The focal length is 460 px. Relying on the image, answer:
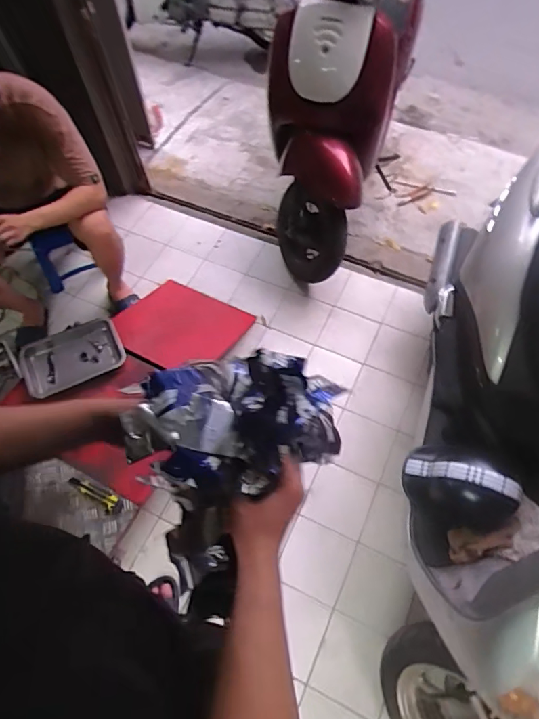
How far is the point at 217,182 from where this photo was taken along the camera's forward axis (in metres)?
2.559

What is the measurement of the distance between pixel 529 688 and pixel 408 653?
1.693 ft

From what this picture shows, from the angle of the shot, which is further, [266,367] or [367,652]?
[367,652]

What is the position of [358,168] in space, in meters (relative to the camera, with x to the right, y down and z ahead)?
(0.321, -0.689, 1.641)

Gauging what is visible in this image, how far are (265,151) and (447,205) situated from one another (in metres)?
1.080

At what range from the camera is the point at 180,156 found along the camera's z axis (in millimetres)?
2687

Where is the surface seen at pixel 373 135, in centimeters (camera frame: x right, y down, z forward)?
(37.0, -79.7, 162.1)

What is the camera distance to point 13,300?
5.790 feet

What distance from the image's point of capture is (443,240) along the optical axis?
5.300 ft

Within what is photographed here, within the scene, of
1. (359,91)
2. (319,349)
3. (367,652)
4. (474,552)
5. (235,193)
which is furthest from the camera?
(235,193)

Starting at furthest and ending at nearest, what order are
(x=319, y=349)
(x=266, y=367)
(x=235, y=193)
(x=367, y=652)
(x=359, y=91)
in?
(x=235, y=193), (x=319, y=349), (x=359, y=91), (x=367, y=652), (x=266, y=367)

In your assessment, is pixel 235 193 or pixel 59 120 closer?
pixel 59 120

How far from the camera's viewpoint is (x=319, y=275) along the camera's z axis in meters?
1.944

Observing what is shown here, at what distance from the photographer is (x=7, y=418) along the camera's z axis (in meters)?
0.520

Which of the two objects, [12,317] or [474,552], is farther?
[12,317]

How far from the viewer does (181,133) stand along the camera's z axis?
103.30 inches

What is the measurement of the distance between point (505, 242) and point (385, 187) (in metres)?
1.257

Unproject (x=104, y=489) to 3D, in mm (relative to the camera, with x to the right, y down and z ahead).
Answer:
(-494, 388, 1363)

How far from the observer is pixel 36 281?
6.656ft

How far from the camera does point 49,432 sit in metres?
0.544

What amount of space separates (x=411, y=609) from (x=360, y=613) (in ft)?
0.495

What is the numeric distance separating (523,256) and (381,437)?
0.735m

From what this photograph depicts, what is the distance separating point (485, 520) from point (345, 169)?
1.270 m
